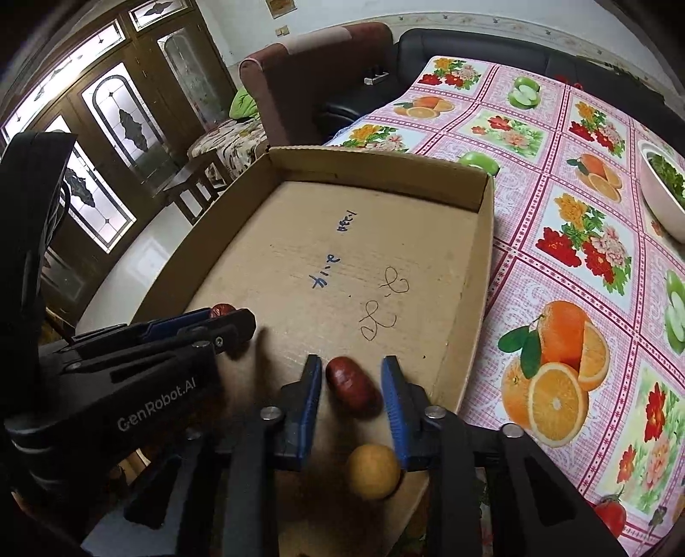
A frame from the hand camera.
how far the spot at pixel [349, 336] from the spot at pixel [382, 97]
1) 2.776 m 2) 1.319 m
2)

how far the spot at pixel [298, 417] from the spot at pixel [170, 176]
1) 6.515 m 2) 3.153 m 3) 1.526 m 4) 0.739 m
2)

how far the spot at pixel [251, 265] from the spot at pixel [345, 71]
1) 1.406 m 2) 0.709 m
1)

